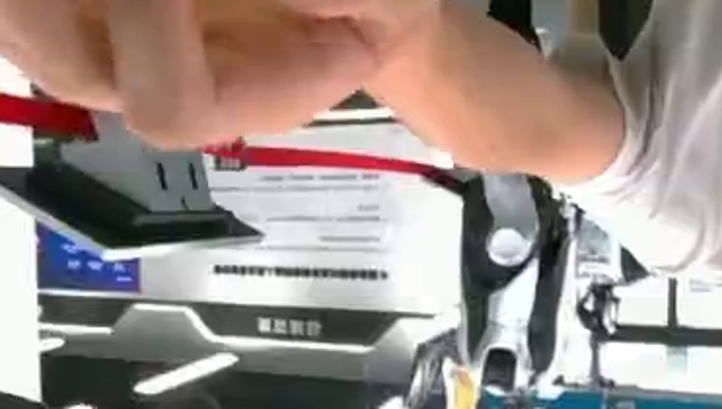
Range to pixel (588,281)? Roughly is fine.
Around 4.7 metres
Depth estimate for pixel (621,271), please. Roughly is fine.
Around 4.5 metres
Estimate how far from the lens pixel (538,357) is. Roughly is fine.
Around 2.0 metres
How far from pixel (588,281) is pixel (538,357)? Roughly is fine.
Around 2.8 metres
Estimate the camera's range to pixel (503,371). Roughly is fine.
Around 2.0 metres
